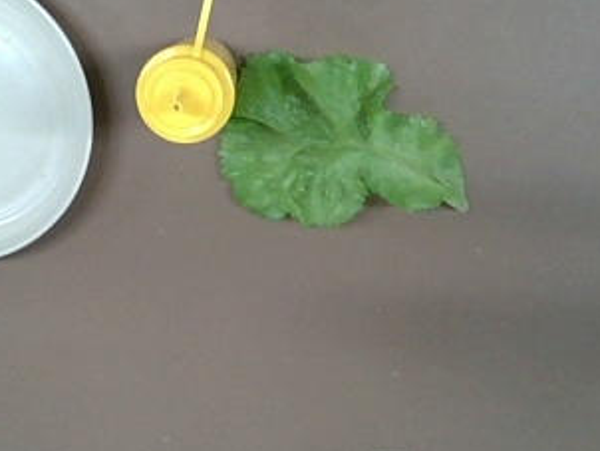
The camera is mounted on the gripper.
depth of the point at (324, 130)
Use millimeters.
503
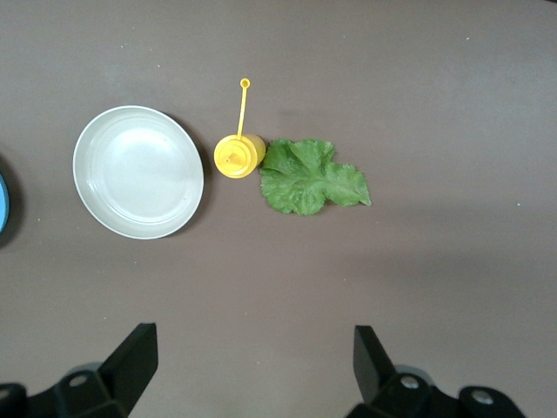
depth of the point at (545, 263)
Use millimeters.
514
